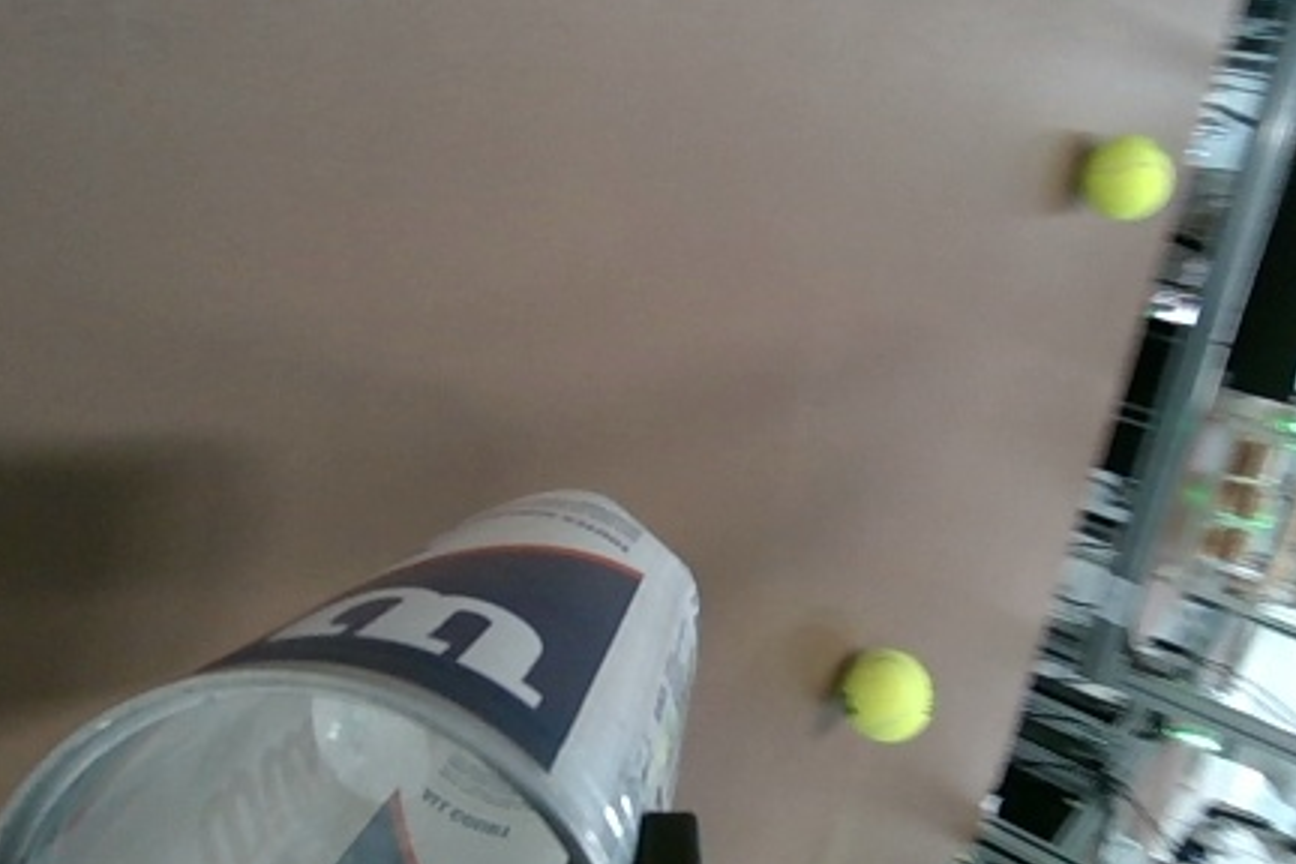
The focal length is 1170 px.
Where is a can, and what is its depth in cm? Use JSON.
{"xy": [385, 778], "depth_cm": 22.0}
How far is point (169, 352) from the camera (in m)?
0.32
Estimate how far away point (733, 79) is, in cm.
50.2
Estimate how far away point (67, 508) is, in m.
0.31
